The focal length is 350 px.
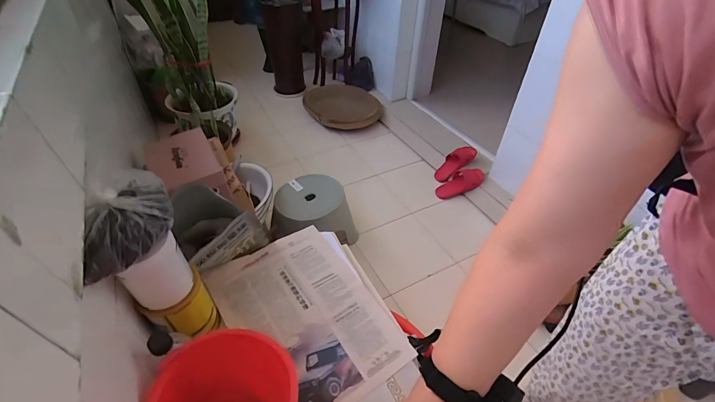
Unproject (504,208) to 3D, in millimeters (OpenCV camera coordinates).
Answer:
(665, 34, 1576)

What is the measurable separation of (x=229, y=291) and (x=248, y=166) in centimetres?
66.7

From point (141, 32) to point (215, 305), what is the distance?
82.38 inches

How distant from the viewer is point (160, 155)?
3.124 ft

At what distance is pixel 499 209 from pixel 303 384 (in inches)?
48.71

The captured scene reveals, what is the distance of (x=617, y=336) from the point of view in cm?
48.2

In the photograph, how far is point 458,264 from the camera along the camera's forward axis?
1339 millimetres

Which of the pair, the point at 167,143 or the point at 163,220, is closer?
the point at 163,220

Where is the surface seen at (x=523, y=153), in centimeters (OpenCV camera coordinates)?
(76.7, -22.0, 161.0)

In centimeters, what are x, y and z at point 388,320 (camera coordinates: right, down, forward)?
(6.3, 24.3, 70.6)

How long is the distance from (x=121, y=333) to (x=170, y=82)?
1.478 meters

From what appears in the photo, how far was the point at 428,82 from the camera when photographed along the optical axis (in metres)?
2.485

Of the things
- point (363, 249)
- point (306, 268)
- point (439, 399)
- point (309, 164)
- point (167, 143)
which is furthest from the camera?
point (309, 164)

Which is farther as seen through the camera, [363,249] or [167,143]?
[363,249]

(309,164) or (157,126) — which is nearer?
(309,164)

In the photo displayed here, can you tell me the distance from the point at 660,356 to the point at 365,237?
3.462 ft

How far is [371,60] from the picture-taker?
96.05 inches

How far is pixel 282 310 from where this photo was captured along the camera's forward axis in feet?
2.287

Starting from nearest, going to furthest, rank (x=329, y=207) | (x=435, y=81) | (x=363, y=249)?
(x=329, y=207)
(x=363, y=249)
(x=435, y=81)

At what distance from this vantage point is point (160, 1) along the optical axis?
1.368 metres

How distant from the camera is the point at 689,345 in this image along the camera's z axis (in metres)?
0.433

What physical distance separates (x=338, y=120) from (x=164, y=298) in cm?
163.4

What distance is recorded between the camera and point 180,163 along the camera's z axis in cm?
93.1
